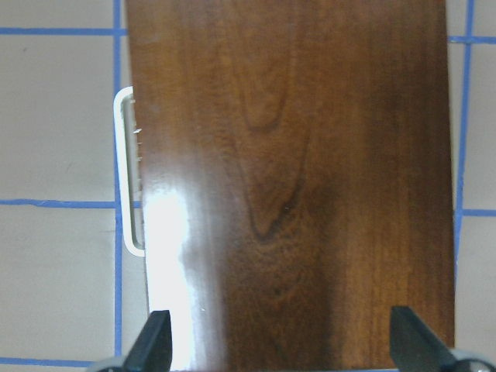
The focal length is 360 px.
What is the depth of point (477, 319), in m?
0.52
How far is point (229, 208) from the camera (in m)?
0.30
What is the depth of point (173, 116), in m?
0.29
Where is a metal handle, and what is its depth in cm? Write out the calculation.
Position in the image: (125, 96)
Edges: (122, 89), (134, 254)
Size in the image = √((134 − 122)² + (254 − 89)²) = 165 px
Physical size ≈ 17.6 cm
Depth = focal length × physical size / size in the image = 360 × 17.6 / 165 = 38.4 cm
